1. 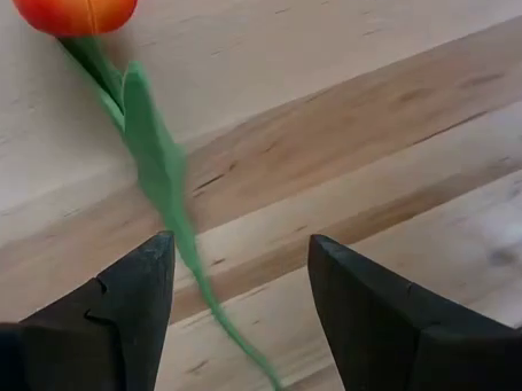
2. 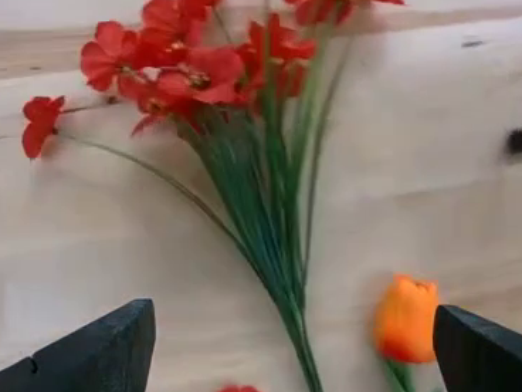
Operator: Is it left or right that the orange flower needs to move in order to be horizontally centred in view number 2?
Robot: Left.
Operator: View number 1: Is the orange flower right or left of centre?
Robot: Left.
